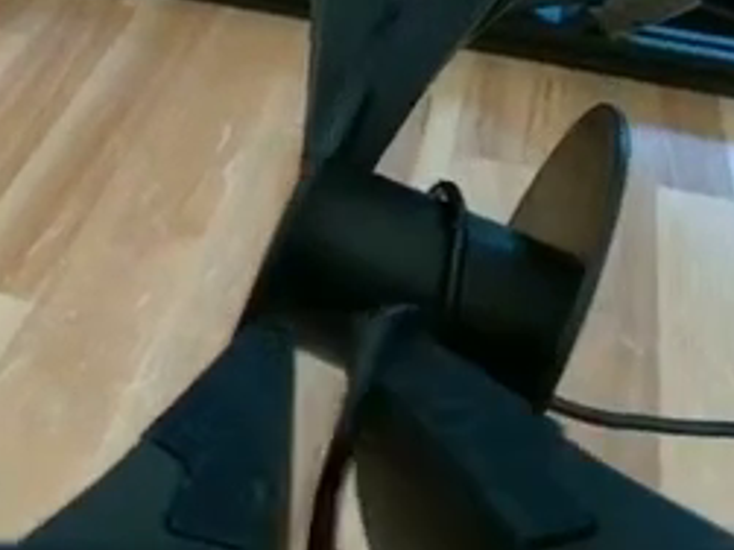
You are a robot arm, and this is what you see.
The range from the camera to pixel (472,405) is 8.1 cm.
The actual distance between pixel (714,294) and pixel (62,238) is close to 25.8 cm.
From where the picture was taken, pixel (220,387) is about 8.2 cm away.
